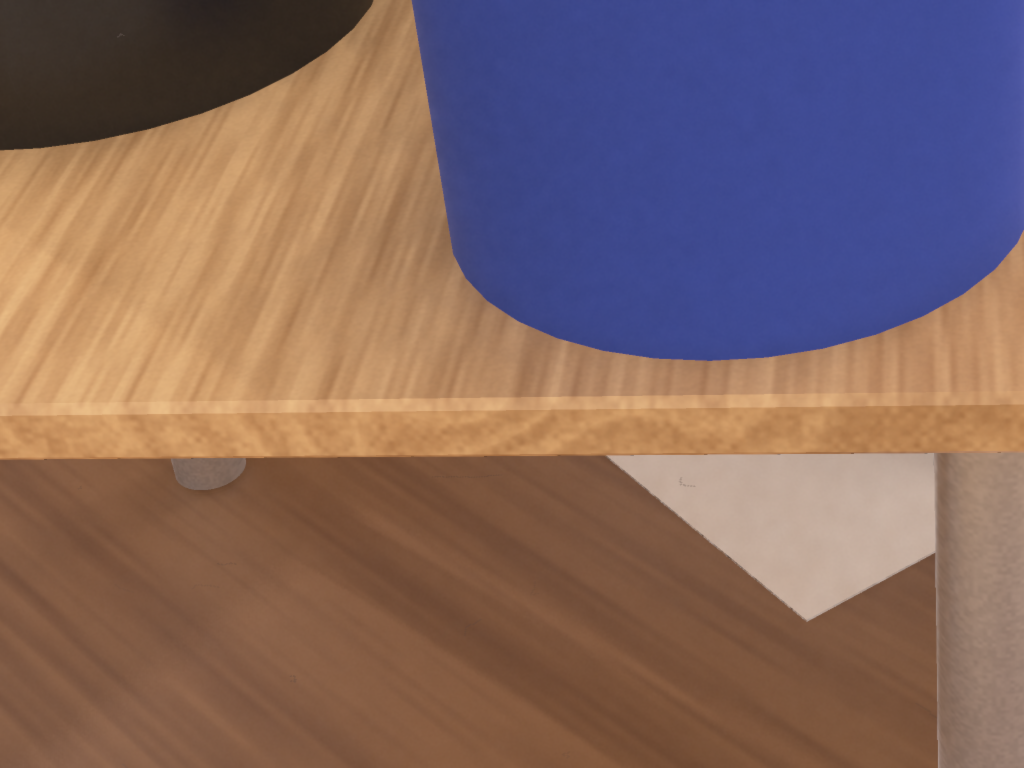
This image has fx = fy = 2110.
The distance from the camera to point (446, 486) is 447 millimetres.
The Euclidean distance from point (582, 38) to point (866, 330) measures 46 millimetres.
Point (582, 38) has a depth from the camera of 212 millimetres.
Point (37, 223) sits 275 millimetres from the camera.
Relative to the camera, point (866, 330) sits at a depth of 230 millimetres.
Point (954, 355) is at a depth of 226 millimetres.
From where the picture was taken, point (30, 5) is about 281 millimetres away.
